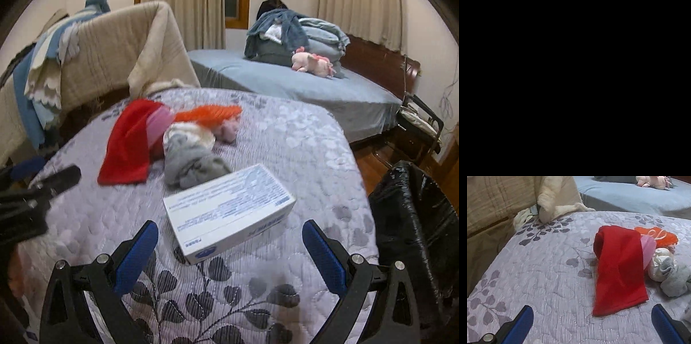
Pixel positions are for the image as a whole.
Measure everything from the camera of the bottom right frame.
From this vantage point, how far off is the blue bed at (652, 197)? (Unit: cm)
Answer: 75.7 cm.
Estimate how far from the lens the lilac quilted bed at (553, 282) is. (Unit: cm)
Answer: 22.6 cm.
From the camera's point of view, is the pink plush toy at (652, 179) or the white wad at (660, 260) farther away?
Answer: The pink plush toy.
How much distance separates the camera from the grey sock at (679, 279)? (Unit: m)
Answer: 0.178 m.
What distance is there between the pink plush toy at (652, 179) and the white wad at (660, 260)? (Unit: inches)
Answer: 45.4 in.
